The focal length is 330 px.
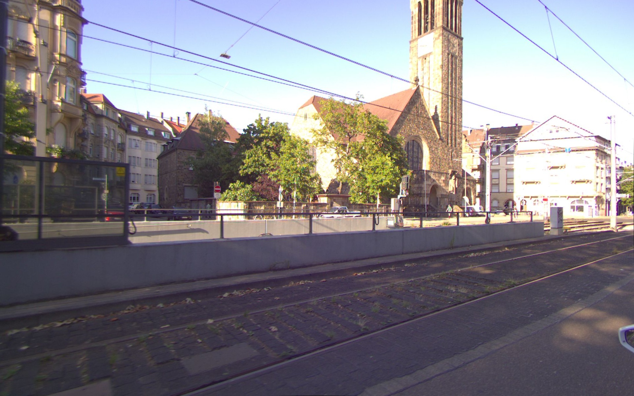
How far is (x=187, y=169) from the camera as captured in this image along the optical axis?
158 ft

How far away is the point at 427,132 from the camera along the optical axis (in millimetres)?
55762

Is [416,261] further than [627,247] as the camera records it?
No

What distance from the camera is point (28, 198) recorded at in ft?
13.8

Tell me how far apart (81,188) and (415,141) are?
5509 cm

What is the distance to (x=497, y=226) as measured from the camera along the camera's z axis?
12.3 metres

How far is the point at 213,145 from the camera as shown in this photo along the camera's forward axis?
44581 mm

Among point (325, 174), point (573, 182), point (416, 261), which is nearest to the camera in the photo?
point (416, 261)

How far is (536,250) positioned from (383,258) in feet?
17.3

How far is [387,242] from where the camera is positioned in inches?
335

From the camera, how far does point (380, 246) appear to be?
8.32 meters

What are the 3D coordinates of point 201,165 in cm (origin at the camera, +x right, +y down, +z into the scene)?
(-1560, -444, 4288)

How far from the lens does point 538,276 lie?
6.37 m

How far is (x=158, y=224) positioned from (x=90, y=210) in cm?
837

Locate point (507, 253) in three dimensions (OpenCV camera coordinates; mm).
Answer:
(5334, 1458, 9233)

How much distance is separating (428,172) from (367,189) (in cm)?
1551

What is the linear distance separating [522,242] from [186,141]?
46.9 m

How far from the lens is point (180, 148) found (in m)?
47.6

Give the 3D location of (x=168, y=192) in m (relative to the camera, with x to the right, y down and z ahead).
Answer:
(-23.32, -1.19, 50.22)

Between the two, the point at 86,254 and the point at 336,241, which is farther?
the point at 336,241

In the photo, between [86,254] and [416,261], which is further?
[416,261]

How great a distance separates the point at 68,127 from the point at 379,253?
1177 inches

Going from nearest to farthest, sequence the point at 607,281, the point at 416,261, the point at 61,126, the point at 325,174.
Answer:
the point at 607,281, the point at 416,261, the point at 61,126, the point at 325,174
